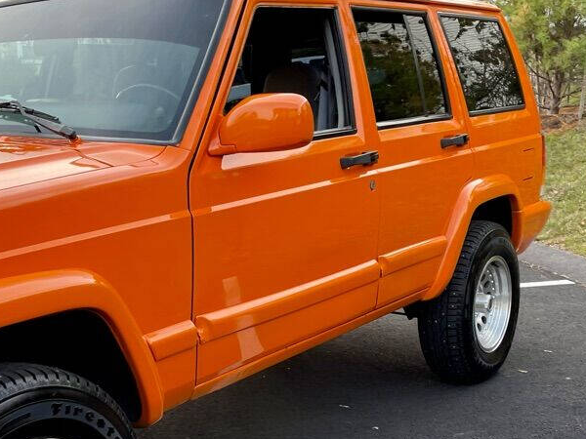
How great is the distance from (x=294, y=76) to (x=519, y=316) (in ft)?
10.8

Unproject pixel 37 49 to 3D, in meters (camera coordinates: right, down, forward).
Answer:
(-0.94, -0.62, 3.64)

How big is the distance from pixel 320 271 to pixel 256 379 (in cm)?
176

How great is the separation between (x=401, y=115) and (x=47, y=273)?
218cm

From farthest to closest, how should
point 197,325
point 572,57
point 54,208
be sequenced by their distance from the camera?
point 572,57
point 197,325
point 54,208

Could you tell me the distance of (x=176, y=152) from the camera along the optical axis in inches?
124

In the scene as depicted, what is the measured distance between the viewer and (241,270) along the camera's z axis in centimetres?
338

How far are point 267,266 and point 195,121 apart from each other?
599 mm

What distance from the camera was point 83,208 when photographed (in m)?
2.77

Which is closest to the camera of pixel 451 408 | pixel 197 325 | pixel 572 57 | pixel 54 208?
pixel 54 208

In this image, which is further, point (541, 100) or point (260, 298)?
point (541, 100)

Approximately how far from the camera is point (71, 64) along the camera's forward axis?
11.6 ft

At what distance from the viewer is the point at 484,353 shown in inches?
206

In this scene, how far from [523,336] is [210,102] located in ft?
12.1

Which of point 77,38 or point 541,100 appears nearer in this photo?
point 77,38

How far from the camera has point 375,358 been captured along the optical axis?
5.78 metres

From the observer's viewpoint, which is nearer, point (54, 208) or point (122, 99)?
point (54, 208)

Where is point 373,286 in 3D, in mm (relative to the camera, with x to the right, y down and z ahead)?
(333, 280, 4145)

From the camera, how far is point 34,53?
11.9ft

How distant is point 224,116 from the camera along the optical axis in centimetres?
330

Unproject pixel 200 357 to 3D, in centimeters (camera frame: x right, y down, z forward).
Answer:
(-30, 45, 322)

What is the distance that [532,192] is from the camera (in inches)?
222

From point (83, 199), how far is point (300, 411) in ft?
7.96
